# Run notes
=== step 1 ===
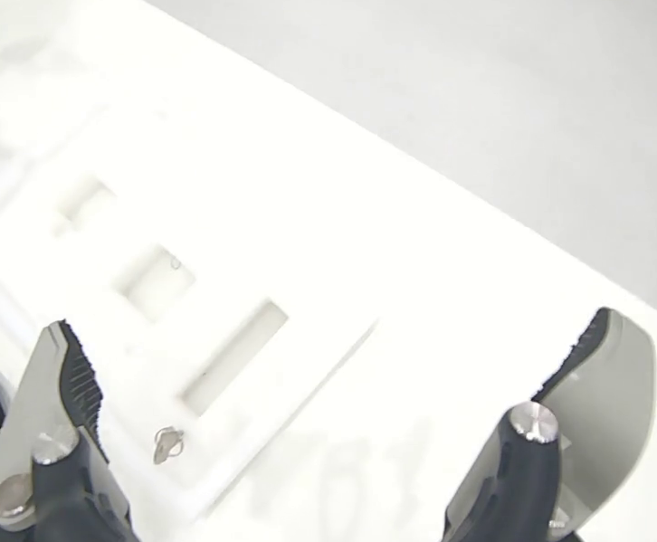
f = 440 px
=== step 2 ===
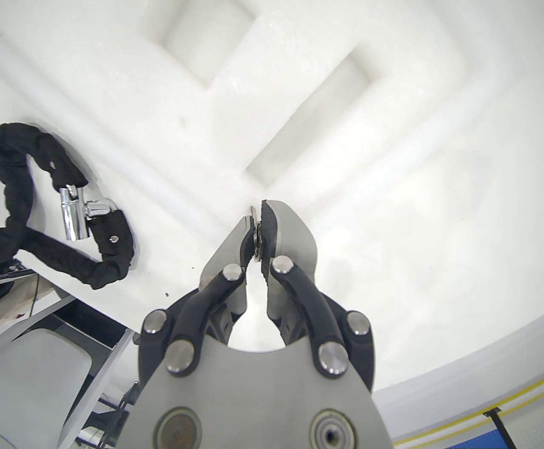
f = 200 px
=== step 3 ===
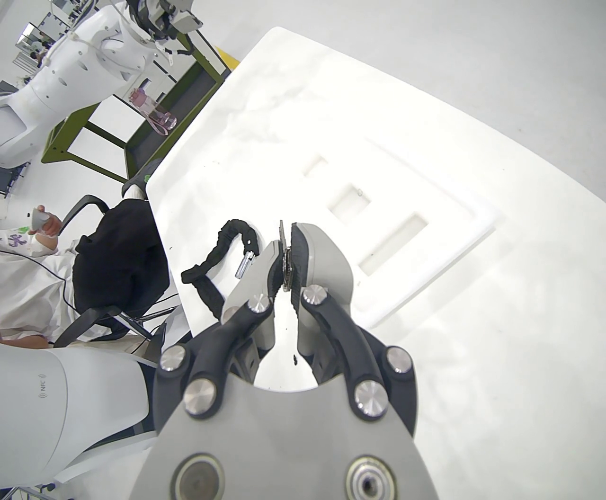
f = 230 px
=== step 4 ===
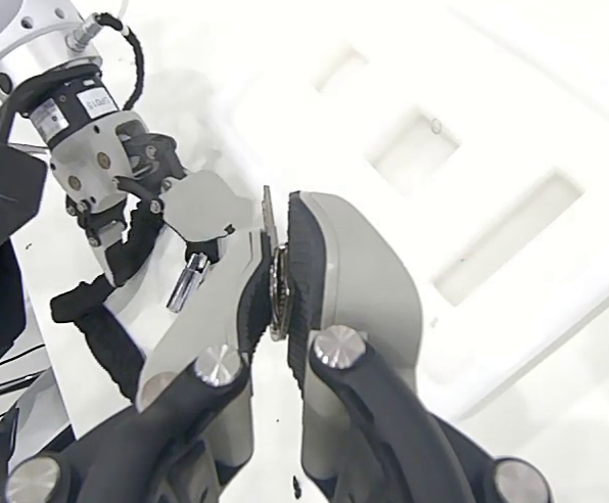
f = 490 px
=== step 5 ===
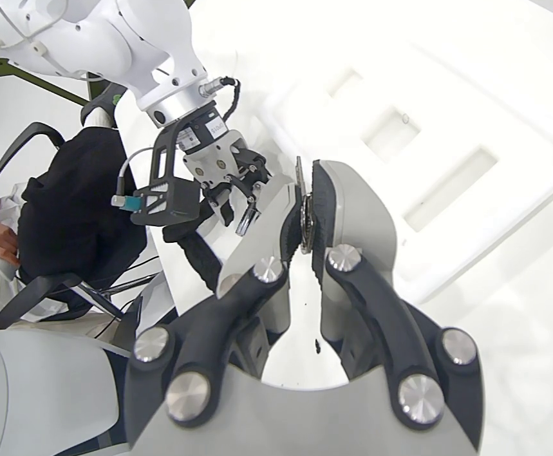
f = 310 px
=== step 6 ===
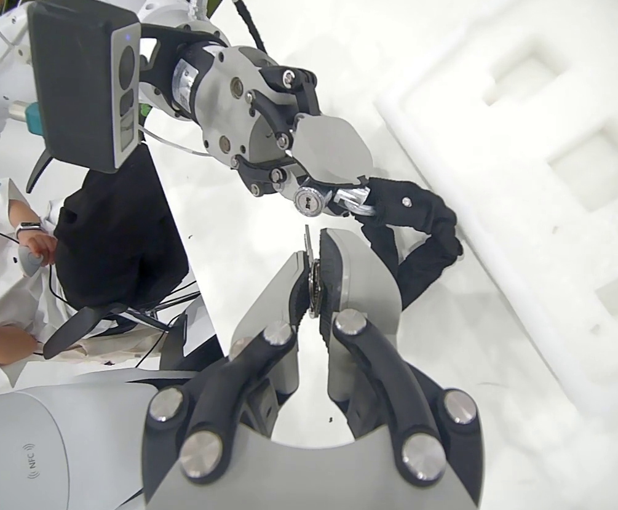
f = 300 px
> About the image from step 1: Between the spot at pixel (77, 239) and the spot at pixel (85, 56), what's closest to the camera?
the spot at pixel (77, 239)
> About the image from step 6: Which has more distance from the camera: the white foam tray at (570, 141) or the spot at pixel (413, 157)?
the spot at pixel (413, 157)
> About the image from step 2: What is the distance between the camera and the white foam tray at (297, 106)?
14.5cm
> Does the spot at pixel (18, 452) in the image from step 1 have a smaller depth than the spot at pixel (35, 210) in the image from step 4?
yes
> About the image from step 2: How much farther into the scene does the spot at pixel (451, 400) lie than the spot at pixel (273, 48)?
127.3cm
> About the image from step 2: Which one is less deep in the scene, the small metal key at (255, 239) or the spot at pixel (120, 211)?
the small metal key at (255, 239)
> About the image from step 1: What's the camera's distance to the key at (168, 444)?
32.4cm
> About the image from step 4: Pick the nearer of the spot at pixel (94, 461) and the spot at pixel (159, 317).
the spot at pixel (94, 461)
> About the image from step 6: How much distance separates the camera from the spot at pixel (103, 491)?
36.7cm
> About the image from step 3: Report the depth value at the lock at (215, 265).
47.8cm
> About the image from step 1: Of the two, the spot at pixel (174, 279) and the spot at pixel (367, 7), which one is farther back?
the spot at pixel (367, 7)
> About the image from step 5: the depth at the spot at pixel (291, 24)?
44.7cm
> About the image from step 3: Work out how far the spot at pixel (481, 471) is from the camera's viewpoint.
21.6cm
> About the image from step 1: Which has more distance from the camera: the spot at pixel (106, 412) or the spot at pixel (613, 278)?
the spot at pixel (613, 278)
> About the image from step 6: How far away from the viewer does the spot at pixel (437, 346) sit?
27.7cm
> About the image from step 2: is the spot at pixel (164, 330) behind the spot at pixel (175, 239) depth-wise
no
